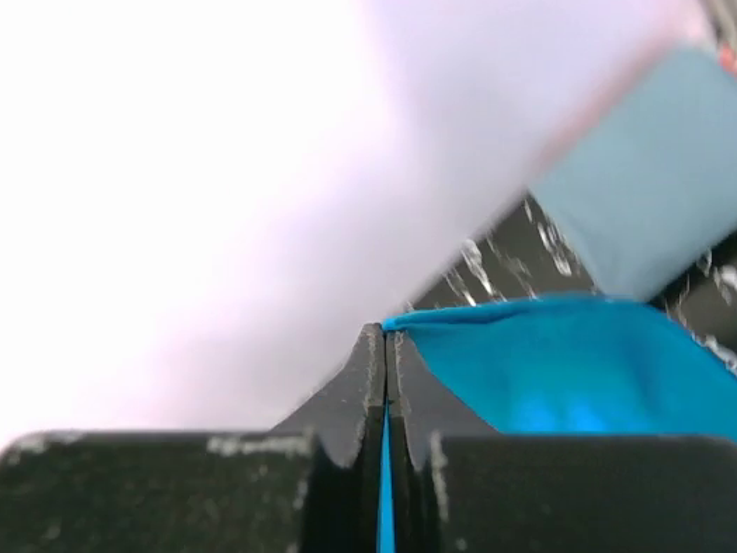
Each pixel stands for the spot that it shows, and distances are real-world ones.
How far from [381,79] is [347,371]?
53.4cm

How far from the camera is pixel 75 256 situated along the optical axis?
0.636 metres

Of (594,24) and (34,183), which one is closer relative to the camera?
(34,183)

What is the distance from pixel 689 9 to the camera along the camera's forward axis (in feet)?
2.097

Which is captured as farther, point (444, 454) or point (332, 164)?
point (332, 164)

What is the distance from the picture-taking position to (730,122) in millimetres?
546

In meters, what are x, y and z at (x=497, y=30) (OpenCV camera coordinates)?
(0.141, -0.270, 0.590)

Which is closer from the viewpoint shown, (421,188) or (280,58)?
(280,58)

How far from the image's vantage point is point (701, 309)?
1.830ft

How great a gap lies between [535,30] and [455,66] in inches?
3.90

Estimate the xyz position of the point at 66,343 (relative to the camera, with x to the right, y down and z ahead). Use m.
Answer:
(-0.390, 0.086, 0.724)

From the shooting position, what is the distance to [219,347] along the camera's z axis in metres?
0.821

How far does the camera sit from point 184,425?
0.933m

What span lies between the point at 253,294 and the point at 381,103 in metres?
0.316

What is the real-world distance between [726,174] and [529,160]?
0.257m

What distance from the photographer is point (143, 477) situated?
3.3 cm

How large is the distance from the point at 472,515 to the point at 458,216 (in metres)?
0.761

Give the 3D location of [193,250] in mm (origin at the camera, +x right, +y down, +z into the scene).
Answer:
(-214, -32, 681)

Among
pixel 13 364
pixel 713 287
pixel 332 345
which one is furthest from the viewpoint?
pixel 332 345

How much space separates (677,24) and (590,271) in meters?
0.331

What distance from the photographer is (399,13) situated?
1.792 ft

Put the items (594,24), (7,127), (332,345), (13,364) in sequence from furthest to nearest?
(332,345) > (13,364) > (594,24) > (7,127)

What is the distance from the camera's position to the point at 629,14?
2.037ft
